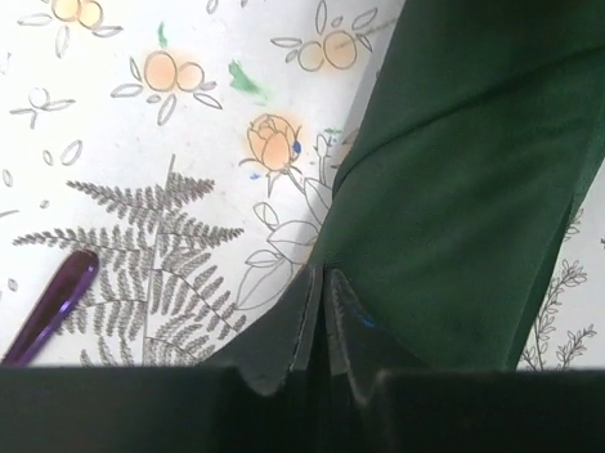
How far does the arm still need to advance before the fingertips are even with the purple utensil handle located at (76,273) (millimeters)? Around 12mm.
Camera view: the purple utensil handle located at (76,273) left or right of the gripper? Left.
